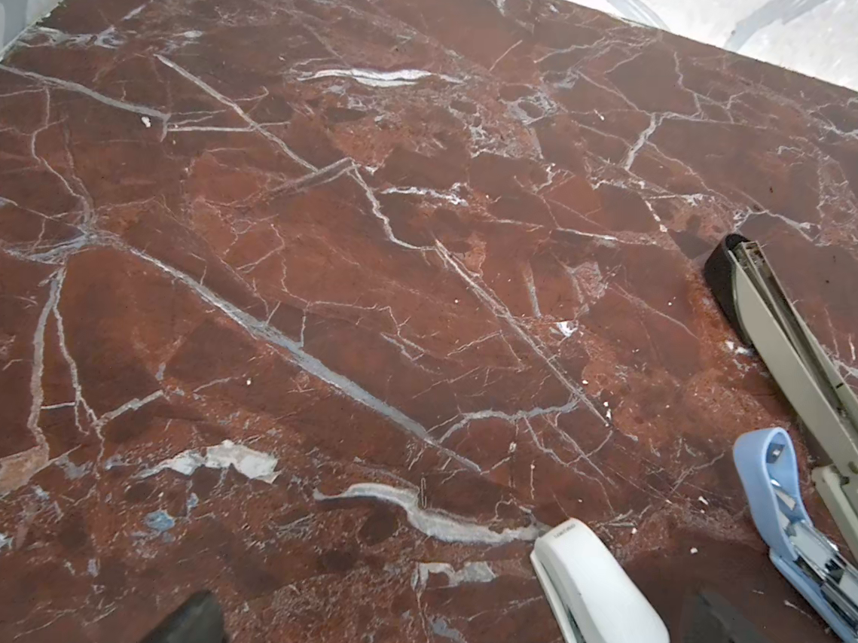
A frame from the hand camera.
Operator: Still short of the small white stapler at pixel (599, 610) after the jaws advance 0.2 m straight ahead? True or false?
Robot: false
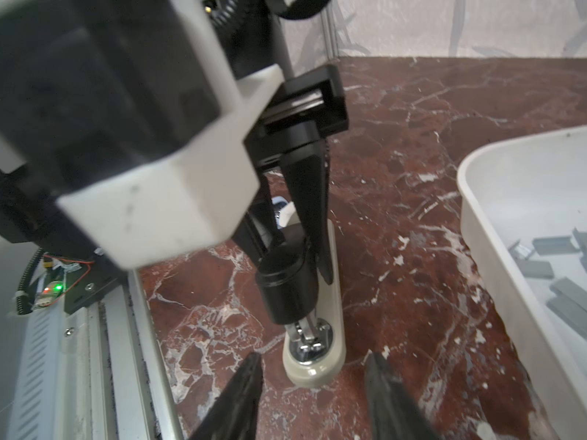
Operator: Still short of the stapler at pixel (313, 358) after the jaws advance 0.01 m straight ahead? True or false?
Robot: true
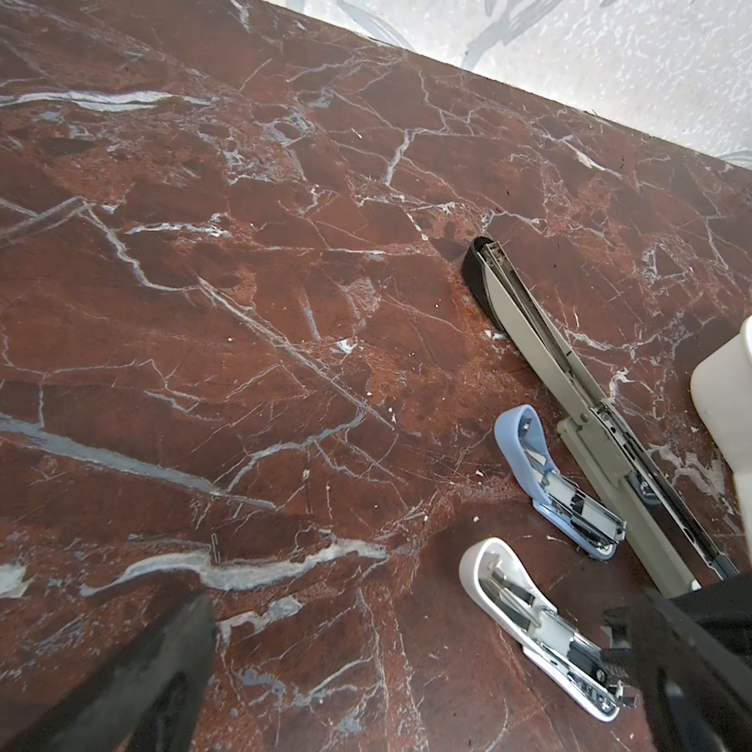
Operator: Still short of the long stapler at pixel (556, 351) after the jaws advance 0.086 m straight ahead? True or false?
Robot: true
